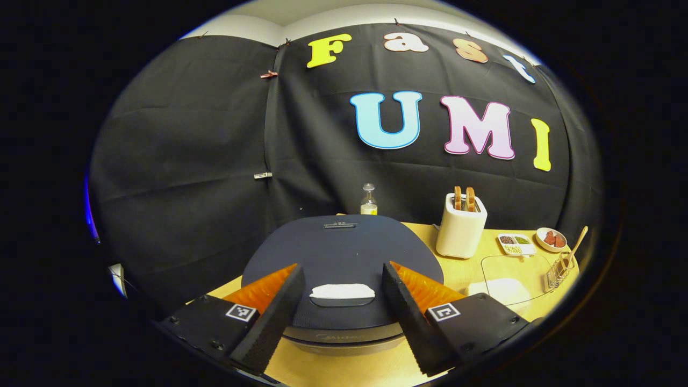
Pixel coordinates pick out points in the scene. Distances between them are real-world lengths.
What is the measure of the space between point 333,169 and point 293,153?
0.853ft

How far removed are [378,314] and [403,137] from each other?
0.715 metres

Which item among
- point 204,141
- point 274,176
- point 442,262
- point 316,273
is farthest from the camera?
point 274,176

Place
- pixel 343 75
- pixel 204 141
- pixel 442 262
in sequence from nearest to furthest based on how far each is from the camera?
pixel 442 262 → pixel 204 141 → pixel 343 75

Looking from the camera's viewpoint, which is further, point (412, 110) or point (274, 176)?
point (274, 176)

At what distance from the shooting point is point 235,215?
0.725 meters

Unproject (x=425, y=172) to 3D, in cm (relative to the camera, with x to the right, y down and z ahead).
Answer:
(34.3, -11.8, 66.3)

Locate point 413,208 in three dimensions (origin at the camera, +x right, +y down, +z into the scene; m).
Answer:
(0.304, 0.058, 0.723)

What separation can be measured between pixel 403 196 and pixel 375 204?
0.578 feet

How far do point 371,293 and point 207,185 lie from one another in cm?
80.4

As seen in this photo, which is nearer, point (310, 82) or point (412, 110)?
point (412, 110)

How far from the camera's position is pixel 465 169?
0.584m

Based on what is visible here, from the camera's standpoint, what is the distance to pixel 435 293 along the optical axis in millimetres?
86

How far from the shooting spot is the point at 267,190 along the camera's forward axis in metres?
0.905

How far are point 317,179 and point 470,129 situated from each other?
776 millimetres

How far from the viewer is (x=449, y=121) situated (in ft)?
1.831

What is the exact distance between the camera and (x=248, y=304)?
0.242ft

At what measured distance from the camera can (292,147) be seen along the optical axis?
0.863m

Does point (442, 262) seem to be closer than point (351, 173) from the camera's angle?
Yes

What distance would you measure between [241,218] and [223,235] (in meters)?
0.140

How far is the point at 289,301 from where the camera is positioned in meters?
0.097

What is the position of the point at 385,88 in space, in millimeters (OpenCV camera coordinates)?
(187, -567, 623)

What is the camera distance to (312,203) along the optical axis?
0.897 metres
